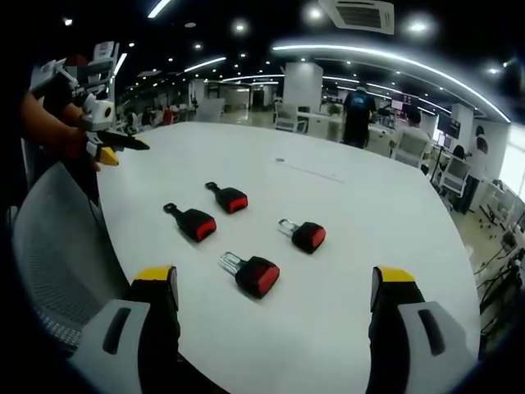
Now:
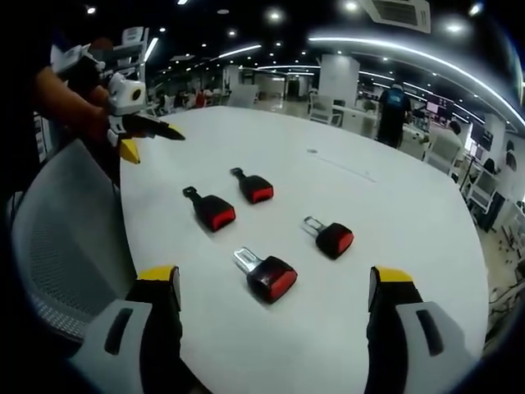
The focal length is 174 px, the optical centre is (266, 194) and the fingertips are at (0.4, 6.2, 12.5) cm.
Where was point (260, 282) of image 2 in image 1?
[248, 280]
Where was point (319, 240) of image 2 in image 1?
[294, 239]
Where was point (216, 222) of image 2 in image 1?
[199, 233]
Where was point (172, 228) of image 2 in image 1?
[159, 242]
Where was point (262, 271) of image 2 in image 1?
[248, 270]
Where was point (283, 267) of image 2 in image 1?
[266, 264]
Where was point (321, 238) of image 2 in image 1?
[296, 237]
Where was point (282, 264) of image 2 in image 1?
[265, 262]
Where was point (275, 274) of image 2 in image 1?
[260, 271]
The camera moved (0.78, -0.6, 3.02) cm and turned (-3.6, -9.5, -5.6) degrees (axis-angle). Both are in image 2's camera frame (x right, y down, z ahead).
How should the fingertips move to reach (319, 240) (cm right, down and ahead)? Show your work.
Match in image 1: (294, 239)
Lens distortion: small
Corrected for the turn = (294, 239) rotated by (3.6, 9.5, 5.6) degrees = (320, 233)
Shift in y = 233 - 240 = -7 px, too small to triangulate
Depth ≈ 25.1 cm
Right of the camera ≈ 8.1 cm
Down from the camera ≈ 7.1 cm
Offset = (right, down, depth) - fingertips = (8.1, 7.1, 25.1) - (0.4, 6.2, 12.5) = (7.7, 0.9, 12.6) cm
Between the fingers? no
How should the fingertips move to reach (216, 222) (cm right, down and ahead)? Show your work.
Match in image 1: (199, 233)
Lens distortion: too large to triangulate
Depth ≈ 26.9 cm
Right of the camera ≈ -8.2 cm
Down from the camera ≈ 4.4 cm
Offset = (right, down, depth) - fingertips = (-8.2, 4.4, 26.9) - (0.4, 6.2, 12.5) = (-8.6, -1.8, 14.4) cm
Between the fingers? no
